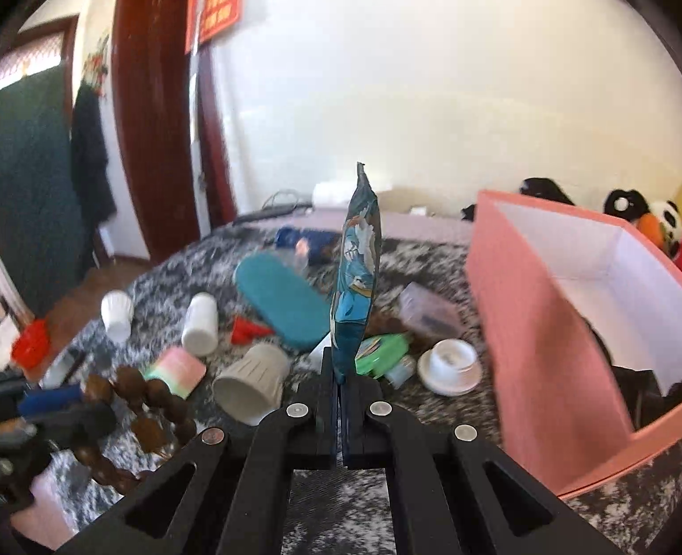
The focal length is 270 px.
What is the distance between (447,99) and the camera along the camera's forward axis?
0.51 m

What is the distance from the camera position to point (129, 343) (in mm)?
294

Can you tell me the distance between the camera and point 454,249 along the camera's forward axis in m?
0.45

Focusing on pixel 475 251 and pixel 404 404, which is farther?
pixel 475 251

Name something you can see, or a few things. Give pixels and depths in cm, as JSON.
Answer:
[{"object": "teal case", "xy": [282, 300], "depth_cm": 31.0}, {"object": "white lid", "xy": [450, 367], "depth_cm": 22.3}, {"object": "dark teal snack packet", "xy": [357, 269], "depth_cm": 8.9}, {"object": "pink box", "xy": [530, 340], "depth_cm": 16.8}, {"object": "beige cup", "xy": [251, 385], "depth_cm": 19.0}]

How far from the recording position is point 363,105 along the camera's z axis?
0.60 meters

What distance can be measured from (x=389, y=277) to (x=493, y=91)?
526 millimetres

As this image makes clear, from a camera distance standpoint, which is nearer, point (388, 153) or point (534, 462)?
point (534, 462)

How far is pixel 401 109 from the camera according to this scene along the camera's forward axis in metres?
0.57

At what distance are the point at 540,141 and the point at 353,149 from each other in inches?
19.33

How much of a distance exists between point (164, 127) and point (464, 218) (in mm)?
1669

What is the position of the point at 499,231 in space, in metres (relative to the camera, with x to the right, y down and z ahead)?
(0.167, -0.050, 0.250)

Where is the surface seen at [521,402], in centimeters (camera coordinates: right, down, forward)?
(14.0, 9.5, 16.0)

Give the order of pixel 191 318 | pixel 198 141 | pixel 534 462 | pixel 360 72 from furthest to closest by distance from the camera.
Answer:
pixel 198 141 > pixel 360 72 > pixel 191 318 > pixel 534 462

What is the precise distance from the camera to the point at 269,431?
0.07 meters

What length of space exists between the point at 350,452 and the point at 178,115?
1681 mm

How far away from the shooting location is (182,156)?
1310 mm

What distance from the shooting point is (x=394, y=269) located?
16.19 inches
